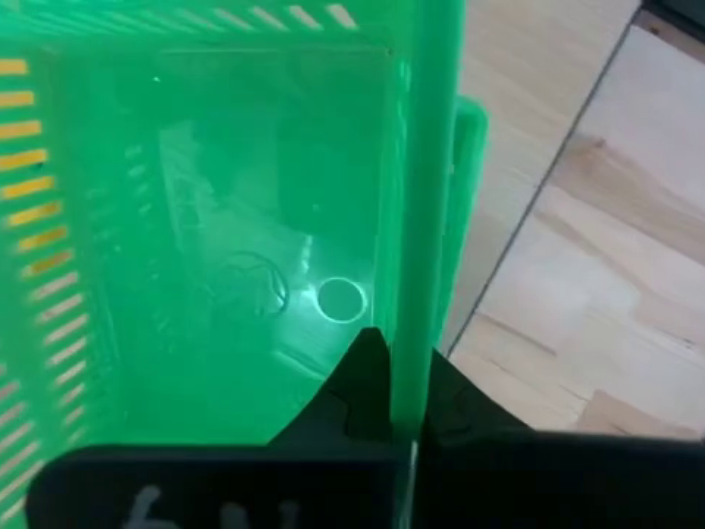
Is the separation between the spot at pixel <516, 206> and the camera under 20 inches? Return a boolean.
True
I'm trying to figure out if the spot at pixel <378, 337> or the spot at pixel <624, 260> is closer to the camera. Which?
spot at pixel <378, 337>
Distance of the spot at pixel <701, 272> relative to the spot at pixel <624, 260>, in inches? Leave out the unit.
1.7
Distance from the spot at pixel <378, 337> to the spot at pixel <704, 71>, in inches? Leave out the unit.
9.8
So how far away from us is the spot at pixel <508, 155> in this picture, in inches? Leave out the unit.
9.8
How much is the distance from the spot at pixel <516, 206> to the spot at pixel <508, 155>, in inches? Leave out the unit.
1.1
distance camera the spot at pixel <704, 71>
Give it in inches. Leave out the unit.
9.6
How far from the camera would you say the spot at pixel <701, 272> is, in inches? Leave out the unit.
10.4
